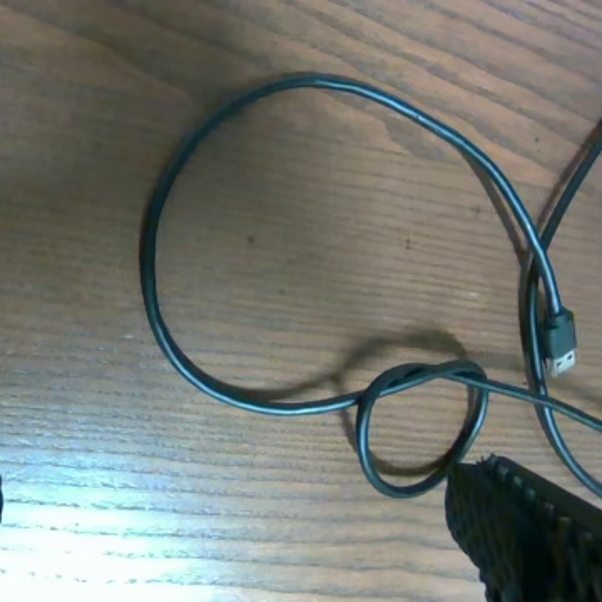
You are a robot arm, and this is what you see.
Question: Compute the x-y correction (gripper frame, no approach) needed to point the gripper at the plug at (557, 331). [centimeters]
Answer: You'd move 14.1 cm to the right and 3.9 cm down.

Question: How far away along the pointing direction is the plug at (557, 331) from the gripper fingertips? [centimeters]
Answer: The plug at (557, 331) is 12.8 cm ahead.

